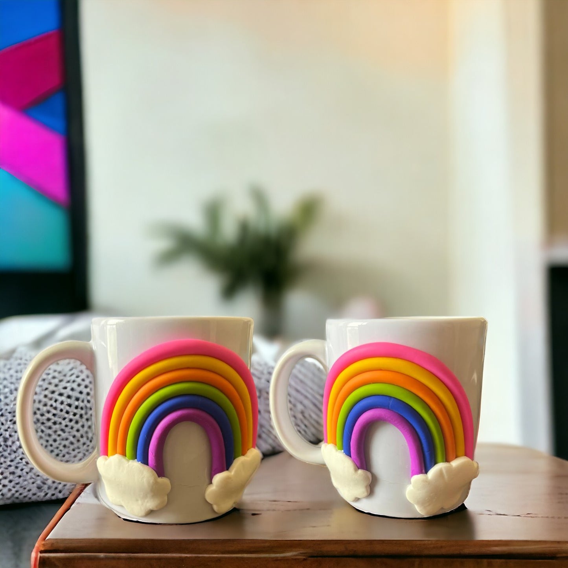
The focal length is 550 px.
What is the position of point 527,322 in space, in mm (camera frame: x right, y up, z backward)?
(451, -71, -1012)

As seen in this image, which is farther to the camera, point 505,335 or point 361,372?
point 505,335

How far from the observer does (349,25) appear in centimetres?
121

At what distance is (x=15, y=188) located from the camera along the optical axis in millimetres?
1050

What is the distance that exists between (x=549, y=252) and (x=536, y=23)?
43cm

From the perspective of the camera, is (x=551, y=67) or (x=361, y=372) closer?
(x=361, y=372)

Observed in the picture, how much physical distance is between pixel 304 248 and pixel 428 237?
0.28 metres

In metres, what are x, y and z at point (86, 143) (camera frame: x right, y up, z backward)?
(-0.43, 0.30, -1.18)

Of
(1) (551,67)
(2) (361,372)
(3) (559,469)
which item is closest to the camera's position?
(2) (361,372)

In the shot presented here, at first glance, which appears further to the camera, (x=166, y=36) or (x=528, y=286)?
(x=166, y=36)

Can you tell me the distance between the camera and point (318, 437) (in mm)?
525

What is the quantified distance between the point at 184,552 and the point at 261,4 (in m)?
1.18

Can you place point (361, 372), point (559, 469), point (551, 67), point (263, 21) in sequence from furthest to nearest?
1. point (263, 21)
2. point (551, 67)
3. point (559, 469)
4. point (361, 372)

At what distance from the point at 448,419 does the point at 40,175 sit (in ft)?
3.23

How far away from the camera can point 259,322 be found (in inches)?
47.4

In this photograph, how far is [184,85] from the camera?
48.7 inches

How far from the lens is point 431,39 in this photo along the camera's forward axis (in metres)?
1.21

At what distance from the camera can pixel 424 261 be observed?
1.25 m

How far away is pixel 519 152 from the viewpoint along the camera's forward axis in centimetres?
104

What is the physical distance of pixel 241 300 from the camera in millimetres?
1212

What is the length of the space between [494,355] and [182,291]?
26.2 inches

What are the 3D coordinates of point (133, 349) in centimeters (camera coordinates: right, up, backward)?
(-9, -4, -33)

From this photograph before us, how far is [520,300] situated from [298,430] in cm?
68
